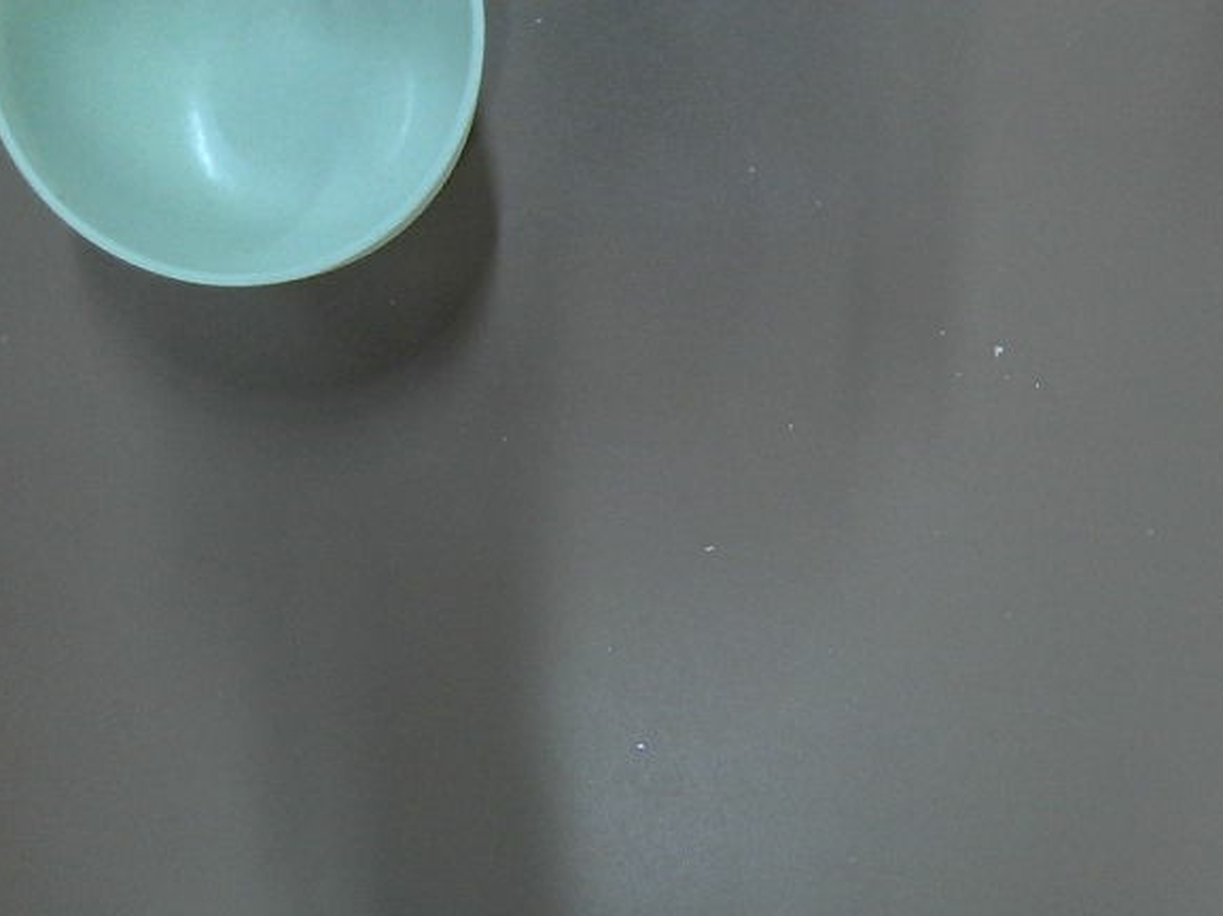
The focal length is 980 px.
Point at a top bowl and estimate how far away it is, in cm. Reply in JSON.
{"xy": [227, 143], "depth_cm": 31.1}
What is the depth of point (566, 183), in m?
0.318
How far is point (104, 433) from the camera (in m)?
0.323
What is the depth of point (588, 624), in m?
0.332
